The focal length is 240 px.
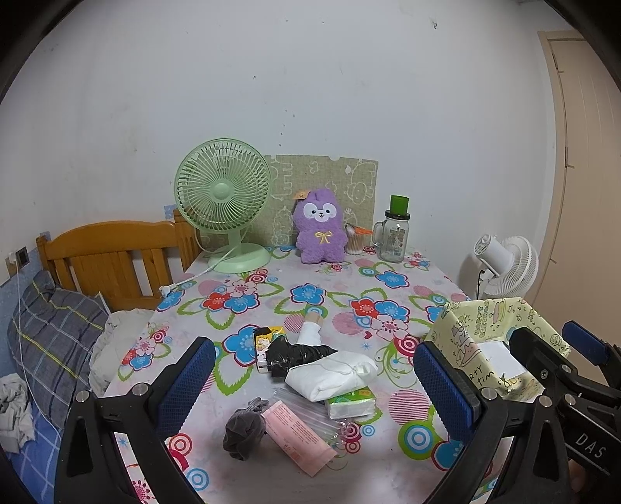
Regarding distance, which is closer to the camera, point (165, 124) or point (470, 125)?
point (165, 124)

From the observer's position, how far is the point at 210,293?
487 millimetres

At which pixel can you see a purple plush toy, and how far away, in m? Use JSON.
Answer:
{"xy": [320, 229], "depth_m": 0.624}

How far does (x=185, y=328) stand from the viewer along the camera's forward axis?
0.377m

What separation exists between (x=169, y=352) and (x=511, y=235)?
1329mm

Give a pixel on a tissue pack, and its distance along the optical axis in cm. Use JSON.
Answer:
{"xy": [351, 403], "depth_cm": 22.3}

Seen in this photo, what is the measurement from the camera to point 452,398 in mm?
67

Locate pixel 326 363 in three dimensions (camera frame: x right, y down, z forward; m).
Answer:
(0.016, 0.107, 0.262)

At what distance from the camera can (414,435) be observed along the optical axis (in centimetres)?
21.5

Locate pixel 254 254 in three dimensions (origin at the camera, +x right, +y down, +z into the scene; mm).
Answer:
(-159, -45, 631)

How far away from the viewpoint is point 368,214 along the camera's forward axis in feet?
2.460

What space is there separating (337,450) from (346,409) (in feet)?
0.175

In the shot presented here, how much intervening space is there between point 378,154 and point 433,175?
218 millimetres

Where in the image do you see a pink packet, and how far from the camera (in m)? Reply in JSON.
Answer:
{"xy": [297, 436], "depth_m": 0.210}

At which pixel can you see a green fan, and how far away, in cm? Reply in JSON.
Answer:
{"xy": [225, 206], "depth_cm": 46.9}

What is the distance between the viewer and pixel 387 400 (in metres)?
0.268

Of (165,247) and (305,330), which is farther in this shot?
(165,247)

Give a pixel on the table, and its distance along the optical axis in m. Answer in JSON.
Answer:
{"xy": [388, 306], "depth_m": 0.465}

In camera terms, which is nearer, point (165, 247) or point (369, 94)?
point (369, 94)

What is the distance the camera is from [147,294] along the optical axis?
761 millimetres

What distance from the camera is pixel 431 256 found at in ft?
2.766

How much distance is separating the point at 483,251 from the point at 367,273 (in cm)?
48.0

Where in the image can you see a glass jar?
[396, 237]
